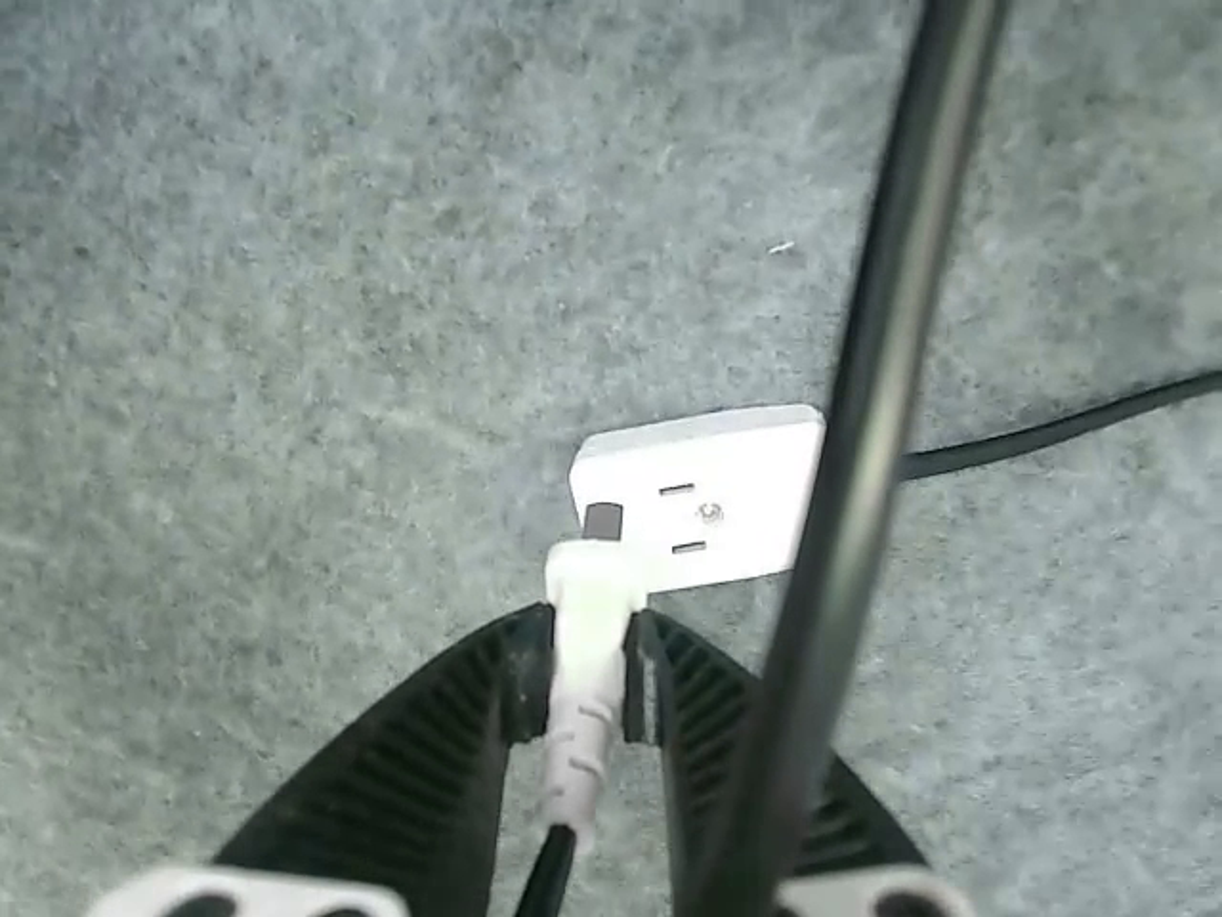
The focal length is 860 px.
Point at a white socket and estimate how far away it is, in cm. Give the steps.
Pixel: (697, 497)
Edges: (691, 418), (716, 582)
Size in the image = √((716 - 691)² + (582 - 418)²) = 166 px
Physical size ≈ 3.3 cm
Depth = focal length · physical size / size in the image = 860 · 3.3 / 166 = 17.1 cm
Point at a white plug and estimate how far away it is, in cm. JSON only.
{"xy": [583, 669], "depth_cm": 12.8}
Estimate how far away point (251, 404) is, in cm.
18.7
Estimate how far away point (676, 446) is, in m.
0.16
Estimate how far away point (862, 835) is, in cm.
8.1
